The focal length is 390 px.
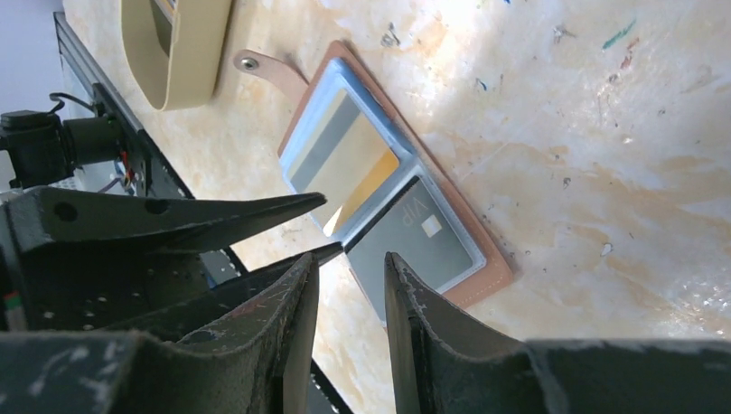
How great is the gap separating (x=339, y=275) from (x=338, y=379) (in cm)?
10.1

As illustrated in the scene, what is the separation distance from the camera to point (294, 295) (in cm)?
10.0

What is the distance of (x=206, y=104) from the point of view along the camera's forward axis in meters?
0.358

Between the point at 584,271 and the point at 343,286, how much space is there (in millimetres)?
163

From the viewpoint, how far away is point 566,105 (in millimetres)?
149

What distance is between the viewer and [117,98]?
54.6 centimetres

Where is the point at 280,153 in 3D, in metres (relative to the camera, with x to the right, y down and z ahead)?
(-0.062, -0.039, 0.286)

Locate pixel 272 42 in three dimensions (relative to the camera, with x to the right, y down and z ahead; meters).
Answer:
(-0.064, -0.112, 0.265)

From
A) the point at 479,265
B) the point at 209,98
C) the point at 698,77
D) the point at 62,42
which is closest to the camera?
the point at 698,77

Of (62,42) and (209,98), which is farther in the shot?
(62,42)

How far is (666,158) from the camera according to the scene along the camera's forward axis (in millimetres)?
132

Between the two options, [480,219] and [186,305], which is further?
[480,219]

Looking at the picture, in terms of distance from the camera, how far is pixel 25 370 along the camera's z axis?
0.102 feet

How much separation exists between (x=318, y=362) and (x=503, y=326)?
7.69 inches

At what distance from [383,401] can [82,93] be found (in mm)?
715

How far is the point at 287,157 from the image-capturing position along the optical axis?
265 mm

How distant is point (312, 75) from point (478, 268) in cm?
15.4

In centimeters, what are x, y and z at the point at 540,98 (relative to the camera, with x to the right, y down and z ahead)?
(7.0, -4.3, 15.5)

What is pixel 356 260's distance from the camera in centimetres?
25.0

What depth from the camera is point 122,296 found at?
0.508 feet

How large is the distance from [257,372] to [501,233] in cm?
14.8

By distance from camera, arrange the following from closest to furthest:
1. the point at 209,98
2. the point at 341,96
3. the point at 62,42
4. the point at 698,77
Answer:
the point at 698,77 < the point at 341,96 < the point at 209,98 < the point at 62,42

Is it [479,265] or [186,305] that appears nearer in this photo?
[186,305]
